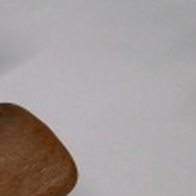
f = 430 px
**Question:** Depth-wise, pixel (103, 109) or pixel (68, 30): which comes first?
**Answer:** Pixel (103, 109)

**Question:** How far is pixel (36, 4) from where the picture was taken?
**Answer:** 54.0 centimetres

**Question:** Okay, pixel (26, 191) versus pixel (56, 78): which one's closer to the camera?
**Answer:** Pixel (26, 191)

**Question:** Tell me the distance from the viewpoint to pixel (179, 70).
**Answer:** 44.2 centimetres

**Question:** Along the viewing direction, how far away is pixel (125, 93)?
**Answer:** 38.7 centimetres

